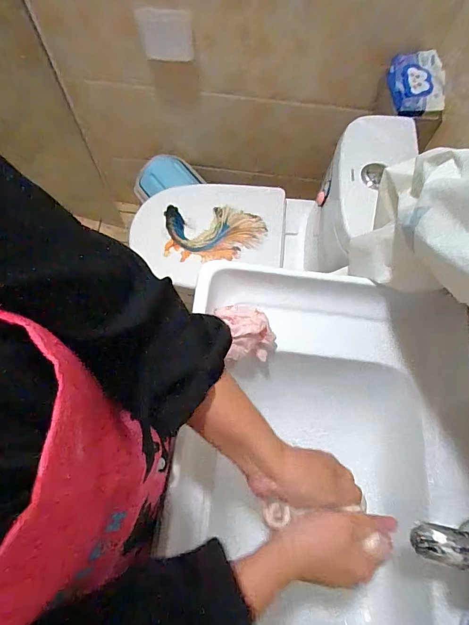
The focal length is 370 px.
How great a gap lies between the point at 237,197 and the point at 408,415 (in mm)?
720

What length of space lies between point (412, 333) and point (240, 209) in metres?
0.615

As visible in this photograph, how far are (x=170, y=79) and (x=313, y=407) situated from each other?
3.295 ft

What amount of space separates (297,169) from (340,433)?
961mm

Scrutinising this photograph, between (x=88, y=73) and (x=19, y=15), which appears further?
(x=88, y=73)

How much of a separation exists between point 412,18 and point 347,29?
143 mm

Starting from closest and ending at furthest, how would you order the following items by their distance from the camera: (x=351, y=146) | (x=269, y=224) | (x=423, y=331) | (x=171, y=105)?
(x=423, y=331) < (x=351, y=146) < (x=269, y=224) < (x=171, y=105)

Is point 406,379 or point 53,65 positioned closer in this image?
point 406,379

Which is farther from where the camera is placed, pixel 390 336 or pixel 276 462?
pixel 390 336

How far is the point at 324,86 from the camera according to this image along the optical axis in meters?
1.030

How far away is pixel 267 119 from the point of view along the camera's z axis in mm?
1140

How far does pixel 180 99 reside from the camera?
1127 millimetres

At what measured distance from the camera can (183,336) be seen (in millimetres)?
346

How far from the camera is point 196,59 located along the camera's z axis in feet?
3.296

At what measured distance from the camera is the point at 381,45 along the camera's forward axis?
35.47 inches

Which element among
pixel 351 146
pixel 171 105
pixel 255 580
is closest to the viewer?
pixel 255 580

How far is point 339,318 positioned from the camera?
1.936 feet

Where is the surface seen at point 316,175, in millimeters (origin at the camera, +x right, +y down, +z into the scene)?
(289, -484, 1294)

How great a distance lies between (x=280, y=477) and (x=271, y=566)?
7.7 cm

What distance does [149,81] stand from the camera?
108.8 centimetres

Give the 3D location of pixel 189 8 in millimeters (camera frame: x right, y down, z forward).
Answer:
(-110, -742, 894)

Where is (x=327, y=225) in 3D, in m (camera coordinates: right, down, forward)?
(0.264, -0.248, 1.038)

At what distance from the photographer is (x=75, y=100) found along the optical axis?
1138mm
